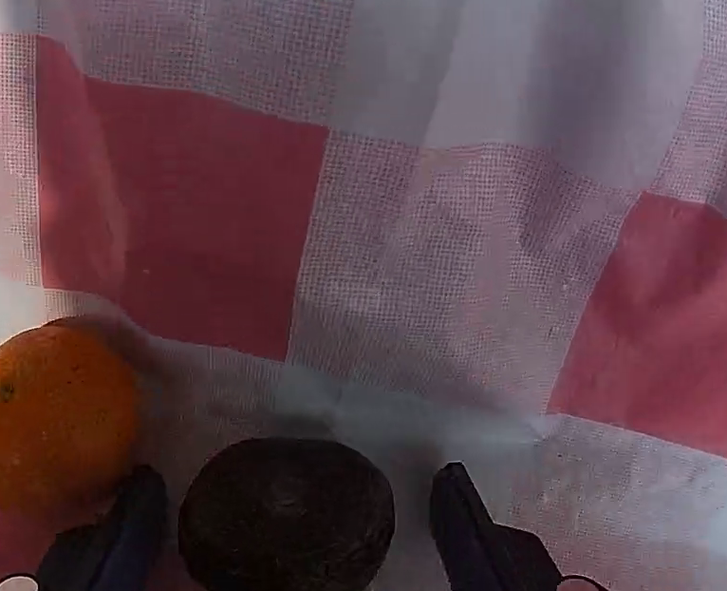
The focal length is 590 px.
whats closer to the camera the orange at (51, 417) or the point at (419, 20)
the point at (419, 20)

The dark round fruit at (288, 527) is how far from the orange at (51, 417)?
0.048 m

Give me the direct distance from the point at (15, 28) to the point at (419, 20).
0.061 m

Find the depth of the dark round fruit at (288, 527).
0.095 m

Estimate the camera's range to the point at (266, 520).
0.096 m

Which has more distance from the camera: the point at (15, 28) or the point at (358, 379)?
the point at (358, 379)

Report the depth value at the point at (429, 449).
0.123 m

